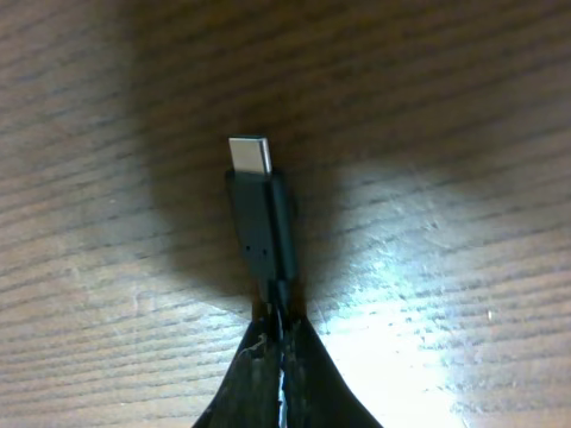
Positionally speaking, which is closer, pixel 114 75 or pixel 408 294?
pixel 114 75

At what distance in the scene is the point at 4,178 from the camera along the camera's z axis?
0.079 metres

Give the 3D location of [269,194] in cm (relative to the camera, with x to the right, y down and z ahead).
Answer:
(-0.3, -0.4, 7.5)

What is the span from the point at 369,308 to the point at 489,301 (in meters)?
0.027

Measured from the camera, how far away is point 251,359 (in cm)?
7.4

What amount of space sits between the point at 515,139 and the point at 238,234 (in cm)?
5.6

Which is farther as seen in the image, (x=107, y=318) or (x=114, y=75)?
(x=107, y=318)

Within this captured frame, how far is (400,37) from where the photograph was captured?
0.211 ft

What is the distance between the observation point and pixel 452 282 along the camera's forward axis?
3.42 inches

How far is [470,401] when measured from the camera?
104 millimetres

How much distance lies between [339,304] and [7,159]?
79 mm

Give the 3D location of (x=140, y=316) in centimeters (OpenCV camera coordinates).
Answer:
(-3.6, 2.6, 9.6)

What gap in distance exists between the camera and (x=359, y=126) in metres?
0.072

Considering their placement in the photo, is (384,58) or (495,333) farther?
(495,333)

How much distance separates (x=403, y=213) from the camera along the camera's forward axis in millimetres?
79

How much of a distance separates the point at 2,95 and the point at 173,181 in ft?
0.117

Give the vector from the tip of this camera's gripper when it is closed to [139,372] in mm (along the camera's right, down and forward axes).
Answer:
(-37, 10, 11)

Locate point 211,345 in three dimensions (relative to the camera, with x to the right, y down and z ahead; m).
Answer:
(-0.019, 0.034, 0.099)

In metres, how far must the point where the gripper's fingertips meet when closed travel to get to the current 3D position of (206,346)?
0.017

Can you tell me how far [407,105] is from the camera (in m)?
0.069

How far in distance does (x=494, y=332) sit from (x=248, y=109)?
0.252ft

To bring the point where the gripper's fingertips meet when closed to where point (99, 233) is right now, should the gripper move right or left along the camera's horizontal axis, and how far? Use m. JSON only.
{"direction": "left", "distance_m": 0.038}

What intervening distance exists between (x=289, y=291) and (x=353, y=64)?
0.165 ft

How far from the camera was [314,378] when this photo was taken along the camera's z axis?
0.066 meters
